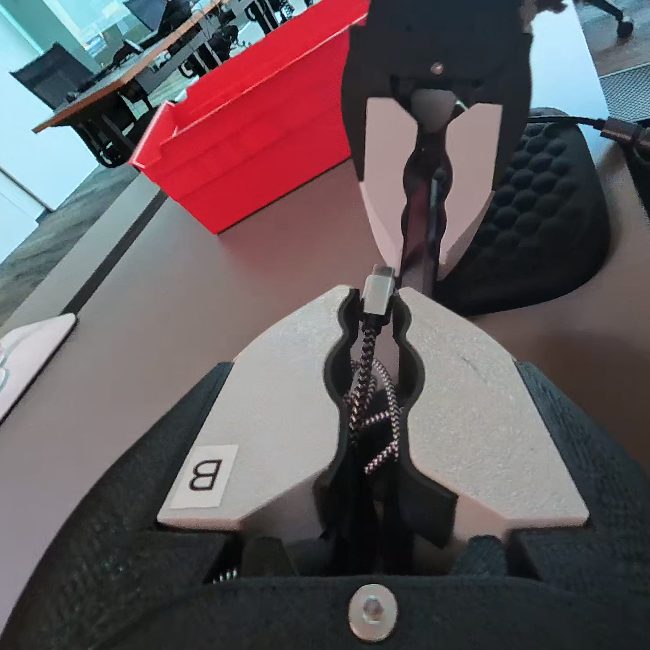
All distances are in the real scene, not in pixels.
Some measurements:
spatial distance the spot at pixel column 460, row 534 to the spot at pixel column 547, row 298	0.175 m
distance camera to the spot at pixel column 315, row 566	0.166 m
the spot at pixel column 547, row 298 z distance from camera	0.205 m
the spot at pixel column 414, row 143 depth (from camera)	0.209 m
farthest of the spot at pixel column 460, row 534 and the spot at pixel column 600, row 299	the spot at pixel column 600, row 299
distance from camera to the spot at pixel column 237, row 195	0.447 m
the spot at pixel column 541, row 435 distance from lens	0.072 m
